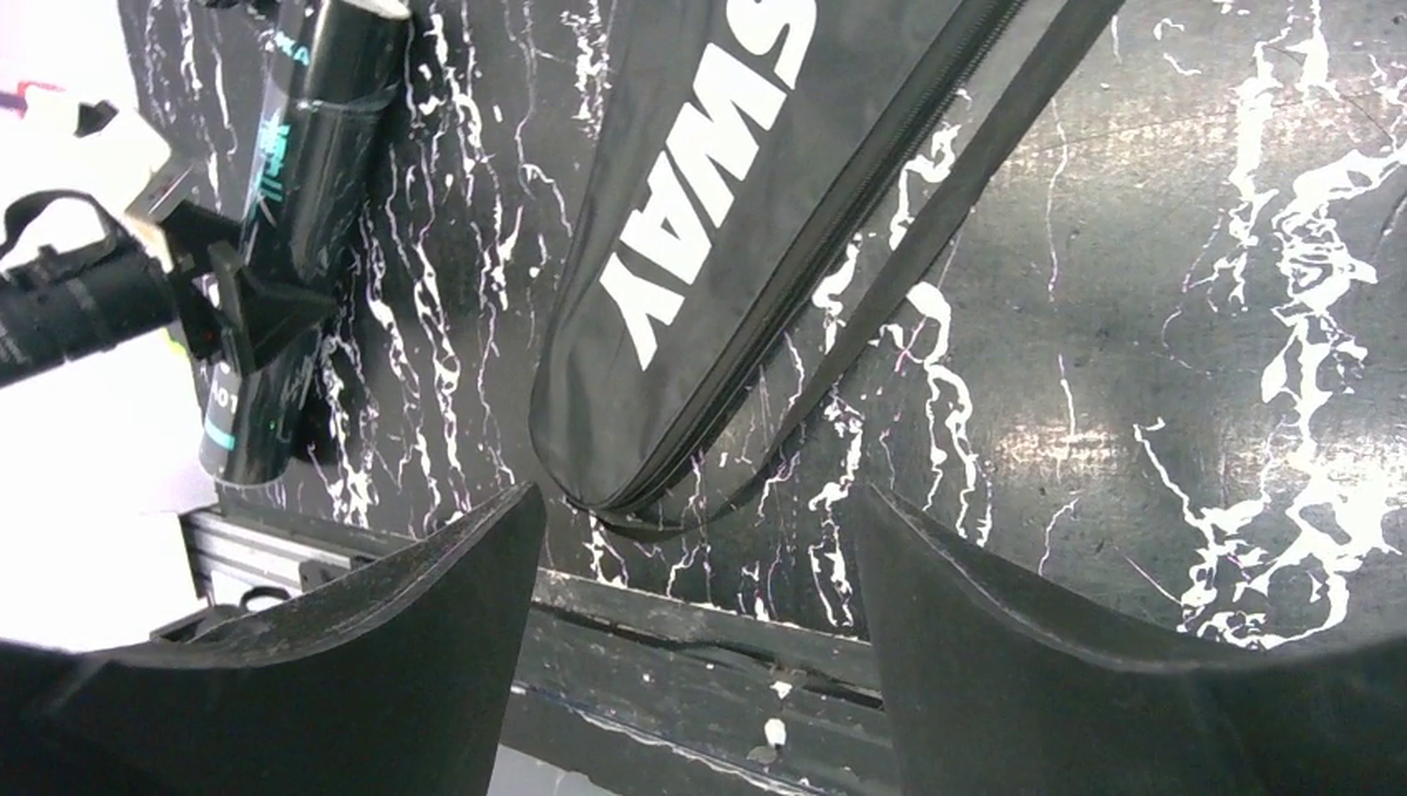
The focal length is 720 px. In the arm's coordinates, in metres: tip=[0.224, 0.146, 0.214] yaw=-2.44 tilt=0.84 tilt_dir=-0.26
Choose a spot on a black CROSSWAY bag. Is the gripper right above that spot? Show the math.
Black CROSSWAY bag: pixel (778, 95)
Where the gripper would land: (948, 373)
Gap right in the image ≈ -0.083 m
Gap up in the image ≈ 0.123 m
Image right, in the arm's axes = (cos(yaw), sin(yaw)) = (cos(-2.44), sin(-2.44)) = (-0.764, -0.645)
Image up, in the arm's axes = (-sin(yaw), cos(yaw)) = (0.645, -0.764)
Move = gap right × image right + gap up × image up = -0.083 × (-0.764, -0.645) + 0.123 × (0.645, -0.764) = (0.143, -0.040) m
Goal = tip + move = (0.224, 0.146) + (0.143, -0.040) = (0.367, 0.106) m
Distance to move = √(0.143² + (-0.040)²) = 0.148 m
Lined up (within 0.02 m)? 0.148 ≥ 0.02, so no
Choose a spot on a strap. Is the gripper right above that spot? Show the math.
Strap: pixel (1062, 53)
Where the gripper would land: (948, 373)
Gap right in the image ≈ 0.035 m
Gap up in the image ≈ 0.126 m
Image right, in the arm's axes = (cos(yaw), sin(yaw)) = (cos(-2.44), sin(-2.44)) = (-0.764, -0.645)
Image up, in the arm's axes = (-sin(yaw), cos(yaw)) = (0.645, -0.764)
Move = gap right × image right + gap up × image up = 0.035 × (-0.764, -0.645) + 0.126 × (0.645, -0.764) = (0.055, -0.119) m
Goal = tip + move = (0.224, 0.146) + (0.055, -0.119) = (0.279, 0.027) m
Distance to move = √(0.055² + (-0.119)²) = 0.131 m
Lined up (within 0.02 m)? 0.131 ≥ 0.02, so no
